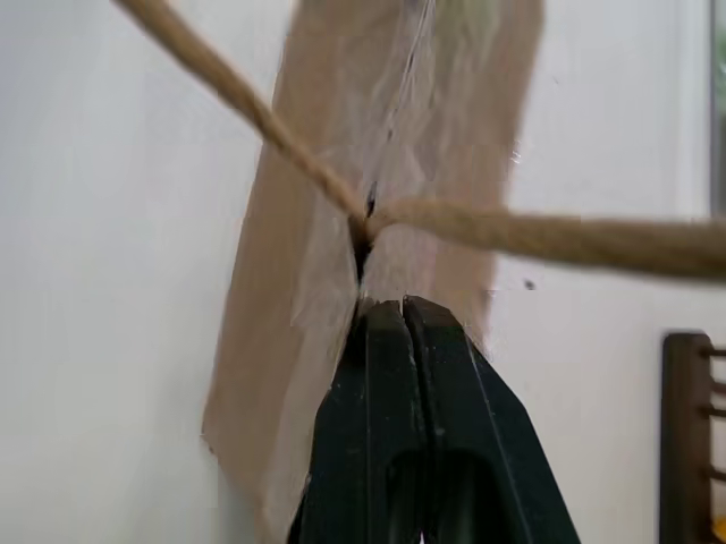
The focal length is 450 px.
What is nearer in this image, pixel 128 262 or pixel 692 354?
pixel 128 262

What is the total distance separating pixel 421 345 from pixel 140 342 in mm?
140

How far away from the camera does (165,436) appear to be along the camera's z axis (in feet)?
0.56

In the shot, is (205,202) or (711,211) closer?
(205,202)

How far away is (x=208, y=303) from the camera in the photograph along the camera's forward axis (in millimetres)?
185

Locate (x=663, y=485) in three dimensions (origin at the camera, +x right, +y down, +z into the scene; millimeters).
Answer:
(209, 146, 301)

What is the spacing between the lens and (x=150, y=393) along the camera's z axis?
17.2cm

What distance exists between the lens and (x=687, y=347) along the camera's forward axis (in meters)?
0.31

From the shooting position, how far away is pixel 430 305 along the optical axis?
0.08 metres

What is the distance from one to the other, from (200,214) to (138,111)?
0.05 meters

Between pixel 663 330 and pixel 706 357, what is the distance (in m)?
0.03

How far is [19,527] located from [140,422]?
0.05 metres

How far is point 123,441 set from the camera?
16.7cm

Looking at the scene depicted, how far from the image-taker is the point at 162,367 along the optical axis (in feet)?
0.57

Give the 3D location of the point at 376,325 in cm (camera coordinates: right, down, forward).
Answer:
(0.3, 0.9, 7.6)

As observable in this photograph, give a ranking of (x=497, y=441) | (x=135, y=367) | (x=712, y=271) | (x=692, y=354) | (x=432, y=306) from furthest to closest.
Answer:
1. (x=692, y=354)
2. (x=135, y=367)
3. (x=712, y=271)
4. (x=432, y=306)
5. (x=497, y=441)

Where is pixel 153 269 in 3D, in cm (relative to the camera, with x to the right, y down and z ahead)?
(-8.1, -0.1, 17.7)

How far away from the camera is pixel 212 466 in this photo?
6.99 inches

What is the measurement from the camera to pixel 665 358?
0.32m

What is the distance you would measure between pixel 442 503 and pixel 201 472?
145 millimetres

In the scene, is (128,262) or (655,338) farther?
(655,338)

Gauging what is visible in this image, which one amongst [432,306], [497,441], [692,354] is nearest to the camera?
[497,441]

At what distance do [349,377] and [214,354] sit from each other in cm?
13.0
